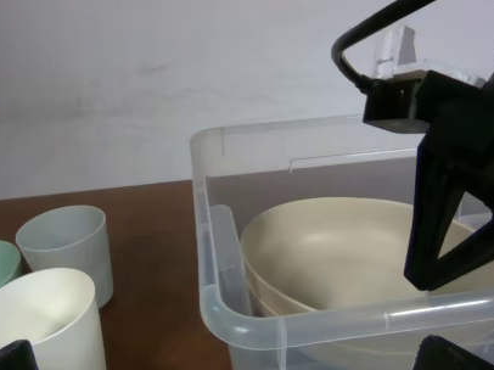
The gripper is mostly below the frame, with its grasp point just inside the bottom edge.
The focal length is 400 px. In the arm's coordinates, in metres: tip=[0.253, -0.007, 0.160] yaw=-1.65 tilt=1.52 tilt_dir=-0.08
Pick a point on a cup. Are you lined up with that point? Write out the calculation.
Cup: at (63, 224)
Going straight down, the gripper lands: below the picture
Gap right in the picture ≈ -0.164 m
Gap up in the picture ≈ 0.258 m
Picture right, in the arm's axes = (cos(yaw), sin(yaw)) = (cos(-1.65), sin(-1.65)) = (-0.079, -0.997)
Picture up, in the arm's axes = (-sin(yaw), cos(yaw)) = (0.997, -0.079)
Move = gap right × picture right + gap up × picture up = -0.164 × (-0.079, -0.997) + 0.258 × (0.997, -0.079) = (0.270, 0.143) m
Target = tip + move = (0.253, -0.007) + (0.270, 0.143) = (0.523, 0.136) m
Length of the move = √(0.270² + 0.143²) = 0.306 m
Lined up (within 0.02 m)? 0.306 ≥ 0.02, so no
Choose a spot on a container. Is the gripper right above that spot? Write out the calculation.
Container: at (271, 164)
Going straight down, the gripper lands: below the picture
Gap right in the picture ≈ 0.037 m
Gap up in the picture ≈ 0.306 m
Picture right, in the arm's axes = (cos(yaw), sin(yaw)) = (cos(-1.65), sin(-1.65)) = (-0.079, -0.997)
Picture up, in the arm's axes = (-sin(yaw), cos(yaw)) = (0.997, -0.079)
Move = gap right × picture right + gap up × picture up = 0.037 × (-0.079, -0.997) + 0.306 × (0.997, -0.079) = (0.302, -0.061) m
Target = tip + move = (0.253, -0.007) + (0.302, -0.061) = (0.555, -0.068) m
Length of the move = √(0.302² + (-0.061)²) = 0.308 m
Lined up (within 0.02 m)? 0.308 ≥ 0.02, so no
